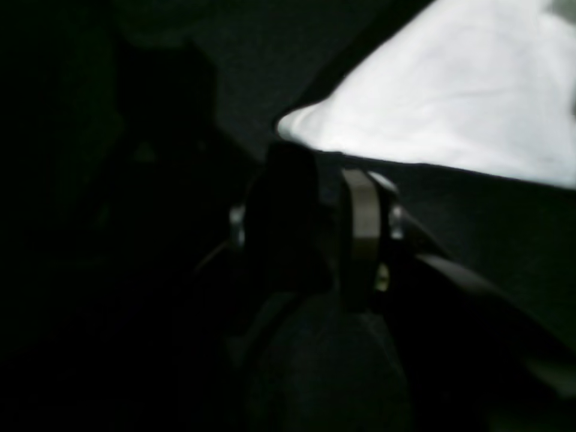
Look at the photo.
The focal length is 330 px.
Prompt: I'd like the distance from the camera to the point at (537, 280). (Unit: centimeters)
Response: Looking through the camera, the point at (537, 280) is about 14.6 cm away.

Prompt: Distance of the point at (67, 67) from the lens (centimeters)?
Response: Measured from the camera, the point at (67, 67) is 14.5 cm away.

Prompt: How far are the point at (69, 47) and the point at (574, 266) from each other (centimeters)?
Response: As the crow flies, the point at (69, 47) to the point at (574, 266) is 24.7 cm.

